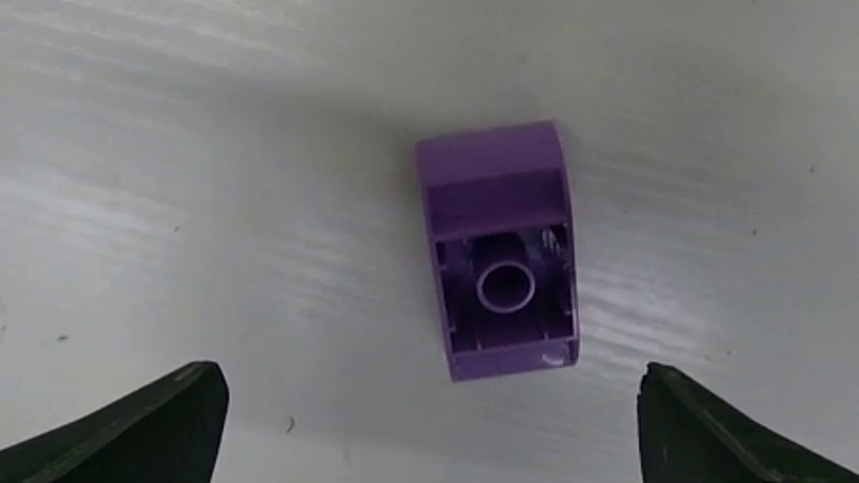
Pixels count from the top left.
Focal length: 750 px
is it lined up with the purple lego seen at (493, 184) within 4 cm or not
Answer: yes
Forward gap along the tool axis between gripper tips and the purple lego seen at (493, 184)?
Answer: About 3.8 cm, forward only.
